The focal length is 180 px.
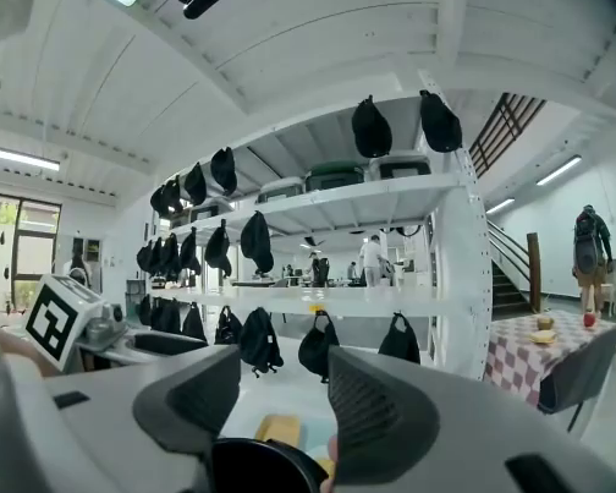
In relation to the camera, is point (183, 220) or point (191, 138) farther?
point (191, 138)

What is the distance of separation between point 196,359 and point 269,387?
819 mm

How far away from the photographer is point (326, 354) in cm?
55.3

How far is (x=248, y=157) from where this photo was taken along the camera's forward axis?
105.3 cm

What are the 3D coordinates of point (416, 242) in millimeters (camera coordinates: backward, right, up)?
(-4291, 2680, 114)

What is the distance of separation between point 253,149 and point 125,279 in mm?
4101

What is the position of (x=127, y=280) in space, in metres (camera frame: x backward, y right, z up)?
(-2.799, -3.793, -0.679)

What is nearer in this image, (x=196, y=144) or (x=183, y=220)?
(x=183, y=220)

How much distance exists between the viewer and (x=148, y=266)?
3.356 ft

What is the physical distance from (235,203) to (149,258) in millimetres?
879

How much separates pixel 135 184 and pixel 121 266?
1.770 m

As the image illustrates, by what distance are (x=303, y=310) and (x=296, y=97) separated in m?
1.778

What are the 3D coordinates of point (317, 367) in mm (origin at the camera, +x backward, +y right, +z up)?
(-560, 39, -414)

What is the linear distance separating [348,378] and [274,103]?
2.056 meters

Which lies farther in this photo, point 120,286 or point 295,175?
point 120,286

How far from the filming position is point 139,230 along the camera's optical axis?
3317mm

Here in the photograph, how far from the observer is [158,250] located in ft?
3.438

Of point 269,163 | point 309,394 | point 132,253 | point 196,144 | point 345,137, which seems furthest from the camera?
point 132,253

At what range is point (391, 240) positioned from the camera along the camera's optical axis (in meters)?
5.390

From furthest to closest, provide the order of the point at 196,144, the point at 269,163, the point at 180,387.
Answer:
1. the point at 196,144
2. the point at 269,163
3. the point at 180,387

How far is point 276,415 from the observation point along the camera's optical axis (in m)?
0.443

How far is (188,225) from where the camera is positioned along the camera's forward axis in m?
0.954

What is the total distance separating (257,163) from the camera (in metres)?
1.137
